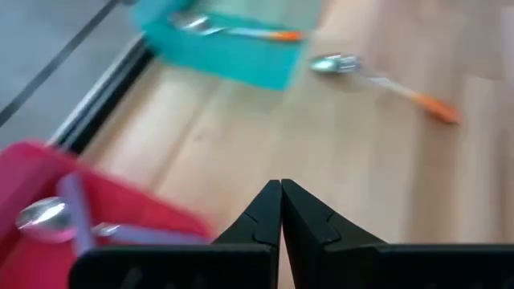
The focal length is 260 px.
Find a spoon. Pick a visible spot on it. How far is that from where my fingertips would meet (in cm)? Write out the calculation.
Where the fingertips would meet: at (282, 192), depth ≈ 11.0 cm
Spoon: at (195, 23), depth ≈ 32.3 cm
Ahead = object depth − fingertip depth = 32.3 − 11.0 = 21.3 cm
Right of the fingertips ≈ -8.9 cm
Down from the fingertips ≈ -17.3 cm
Total distance = √(ahead² + right² + down²) = √(21.3² + (-8.9)² + (-17.3)²) = 28.8 cm
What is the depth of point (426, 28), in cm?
33.3
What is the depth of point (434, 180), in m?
0.242
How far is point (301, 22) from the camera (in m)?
0.347
